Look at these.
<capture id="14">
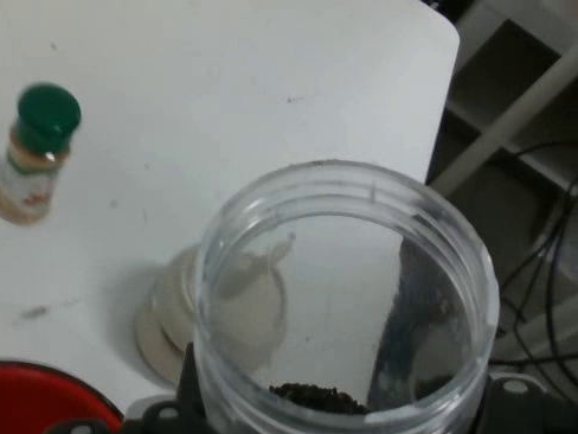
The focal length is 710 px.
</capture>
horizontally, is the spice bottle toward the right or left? Left
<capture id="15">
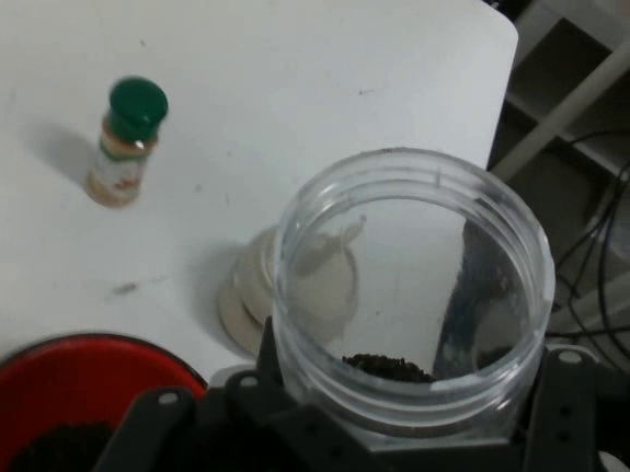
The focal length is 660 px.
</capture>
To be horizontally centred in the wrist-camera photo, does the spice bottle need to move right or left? Right
